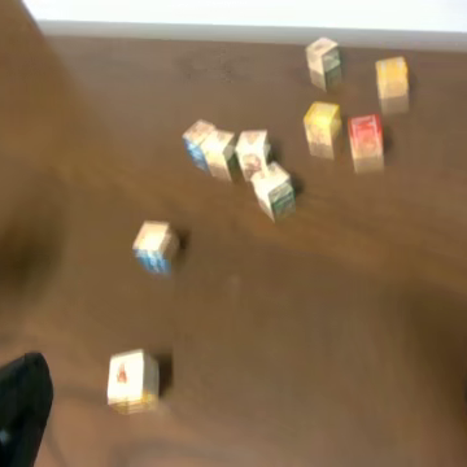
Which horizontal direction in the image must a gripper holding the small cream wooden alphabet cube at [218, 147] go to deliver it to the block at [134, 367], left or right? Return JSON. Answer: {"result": "left"}
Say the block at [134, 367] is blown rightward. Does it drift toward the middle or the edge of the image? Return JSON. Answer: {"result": "the middle"}
